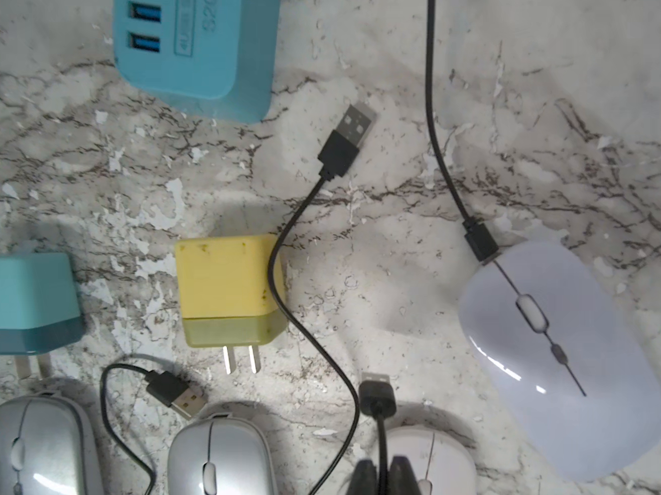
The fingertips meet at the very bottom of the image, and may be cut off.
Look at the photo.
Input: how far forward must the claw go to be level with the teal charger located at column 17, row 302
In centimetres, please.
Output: 7.2 centimetres ahead.
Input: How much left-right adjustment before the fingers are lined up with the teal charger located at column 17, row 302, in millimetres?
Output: Close to 165 millimetres left.
